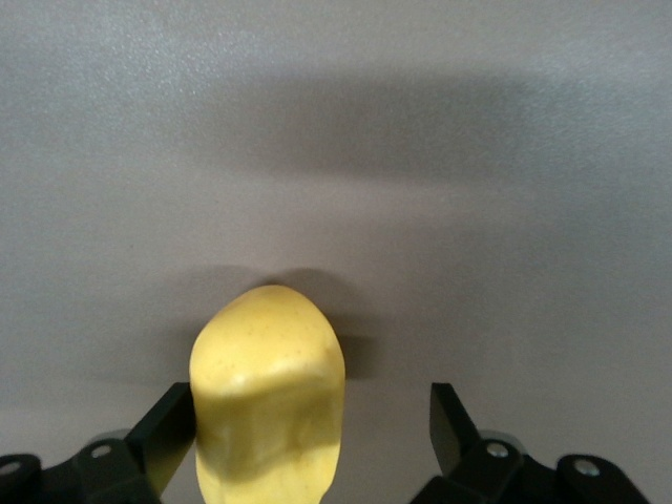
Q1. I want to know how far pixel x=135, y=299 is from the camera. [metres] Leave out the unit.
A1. 0.152

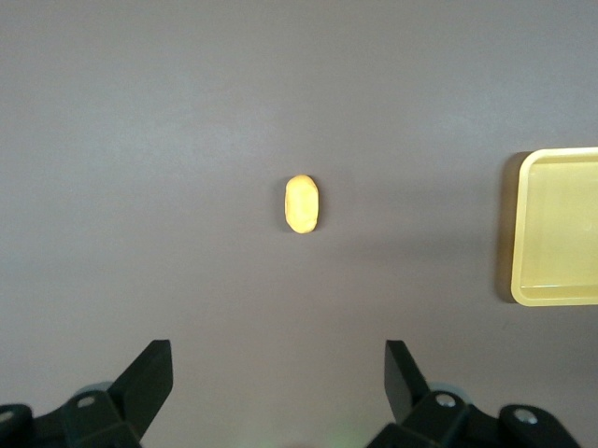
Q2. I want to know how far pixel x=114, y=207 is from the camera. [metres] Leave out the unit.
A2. 0.625

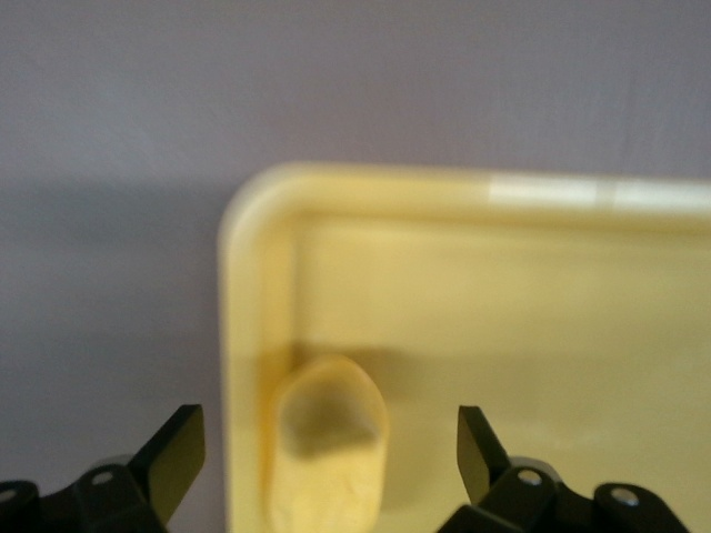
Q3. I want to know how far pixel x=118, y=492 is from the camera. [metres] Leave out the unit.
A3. 0.101

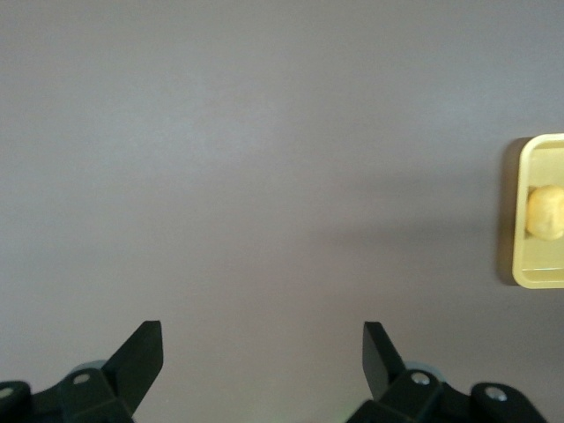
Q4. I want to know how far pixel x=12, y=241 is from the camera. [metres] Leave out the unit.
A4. 0.663

